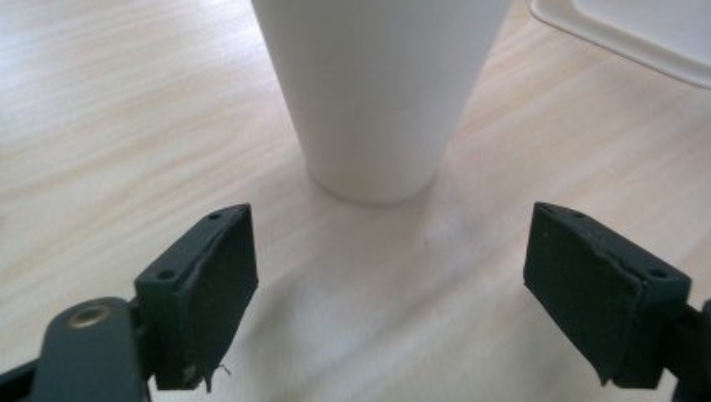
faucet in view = NO
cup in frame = YES
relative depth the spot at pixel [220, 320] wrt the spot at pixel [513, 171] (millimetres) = -73
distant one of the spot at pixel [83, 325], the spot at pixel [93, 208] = spot at pixel [93, 208]
